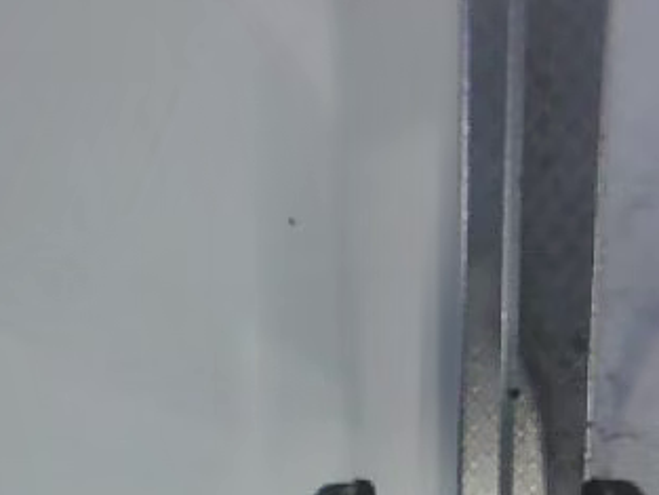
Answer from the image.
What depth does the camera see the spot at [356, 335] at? Approx. 132 millimetres
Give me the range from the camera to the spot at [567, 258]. Approx. 124 millimetres
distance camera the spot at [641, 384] Approx. 125 millimetres
